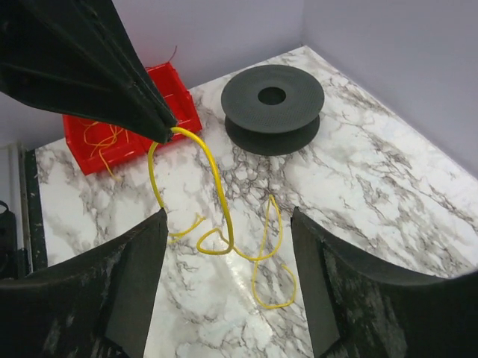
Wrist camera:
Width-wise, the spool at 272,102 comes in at 17.7 centimetres.
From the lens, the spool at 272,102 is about 58.9 centimetres away.
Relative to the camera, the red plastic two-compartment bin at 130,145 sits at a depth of 55.6 centimetres.
